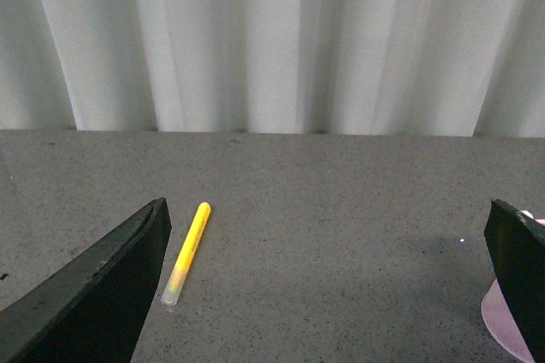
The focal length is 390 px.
Question: On which side, left or right, of the fingers is the yellow pen at column 185, row 259?
Answer: left

Question: How far is the yellow pen at column 185, row 259 beyond where the jaws currently end, along the gripper axis? (Unit: millimetres)
Answer: 211

